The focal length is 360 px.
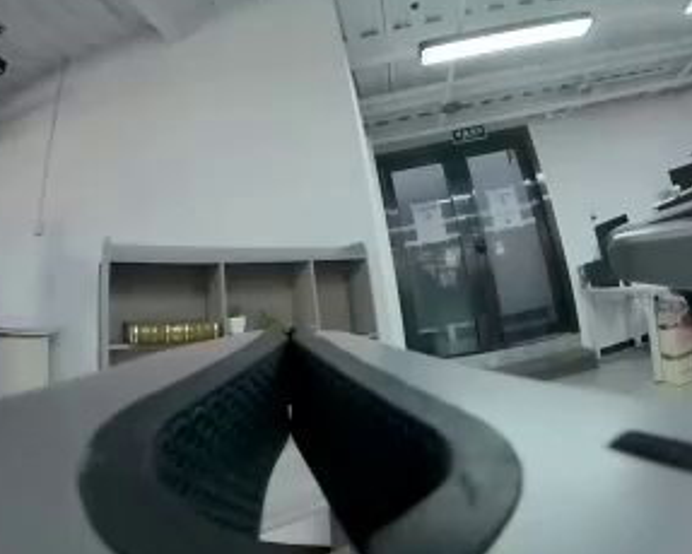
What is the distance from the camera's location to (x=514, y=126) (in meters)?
3.920

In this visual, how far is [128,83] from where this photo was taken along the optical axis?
1.655m

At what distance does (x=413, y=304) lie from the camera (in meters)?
4.038

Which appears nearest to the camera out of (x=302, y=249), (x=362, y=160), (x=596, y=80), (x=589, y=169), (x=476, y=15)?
(x=302, y=249)

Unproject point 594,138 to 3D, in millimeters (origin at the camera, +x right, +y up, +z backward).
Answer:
(2966, 1393, -3758)

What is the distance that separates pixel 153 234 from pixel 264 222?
572 millimetres

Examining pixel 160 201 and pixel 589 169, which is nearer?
pixel 160 201

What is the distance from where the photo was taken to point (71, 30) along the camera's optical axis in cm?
147.3

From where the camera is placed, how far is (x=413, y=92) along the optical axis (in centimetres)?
277.6

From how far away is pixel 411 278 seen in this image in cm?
404.0

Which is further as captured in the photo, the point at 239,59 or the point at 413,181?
the point at 413,181

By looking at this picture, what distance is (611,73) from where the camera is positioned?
317.4 cm

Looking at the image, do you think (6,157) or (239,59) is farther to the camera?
(6,157)

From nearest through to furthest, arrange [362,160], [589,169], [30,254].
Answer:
[362,160] → [30,254] → [589,169]

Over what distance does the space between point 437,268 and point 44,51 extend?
4072 millimetres

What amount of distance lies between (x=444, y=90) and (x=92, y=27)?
272.8 centimetres

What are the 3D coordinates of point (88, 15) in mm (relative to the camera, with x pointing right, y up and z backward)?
(-1517, 1462, -1409)

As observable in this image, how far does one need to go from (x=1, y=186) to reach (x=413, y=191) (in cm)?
388.1

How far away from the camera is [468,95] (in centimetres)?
296.3

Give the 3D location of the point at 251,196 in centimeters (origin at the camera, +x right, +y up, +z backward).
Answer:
(-40.6, 34.1, -152.4)

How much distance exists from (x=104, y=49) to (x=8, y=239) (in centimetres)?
142.5

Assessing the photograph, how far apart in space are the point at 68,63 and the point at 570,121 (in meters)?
5.075

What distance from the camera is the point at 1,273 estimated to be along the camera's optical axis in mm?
1718
